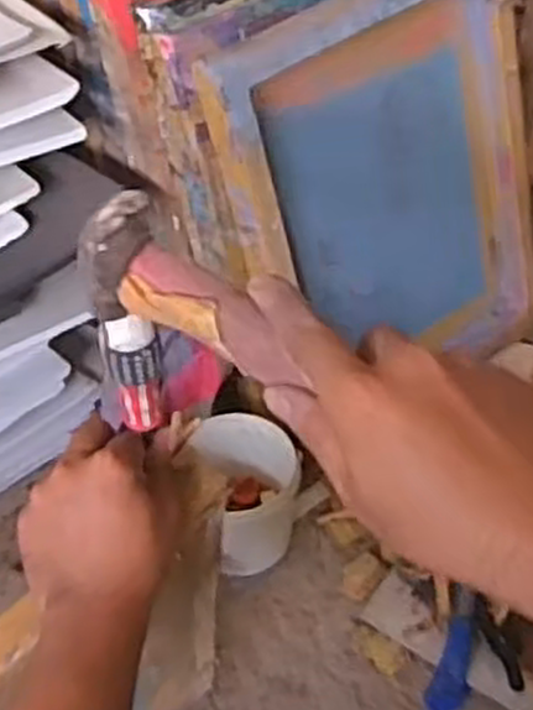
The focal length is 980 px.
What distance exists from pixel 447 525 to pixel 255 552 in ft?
1.916

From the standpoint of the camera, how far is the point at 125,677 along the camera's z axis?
0.495 meters

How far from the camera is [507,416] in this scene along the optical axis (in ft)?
1.266

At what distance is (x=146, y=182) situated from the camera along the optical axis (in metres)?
1.041

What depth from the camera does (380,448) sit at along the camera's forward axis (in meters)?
0.377

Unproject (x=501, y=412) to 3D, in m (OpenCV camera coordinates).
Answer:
(0.091, 0.023, 0.386)

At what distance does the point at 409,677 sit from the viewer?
89.2cm

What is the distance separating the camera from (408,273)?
3.596 ft

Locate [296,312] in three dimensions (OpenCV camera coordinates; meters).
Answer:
(0.012, -0.018, 0.418)

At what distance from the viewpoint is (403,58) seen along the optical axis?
96.9 centimetres

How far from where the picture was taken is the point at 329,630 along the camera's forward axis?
3.074 feet

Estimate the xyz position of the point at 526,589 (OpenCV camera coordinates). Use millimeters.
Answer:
(94, 86, 359)

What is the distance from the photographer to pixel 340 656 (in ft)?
3.015
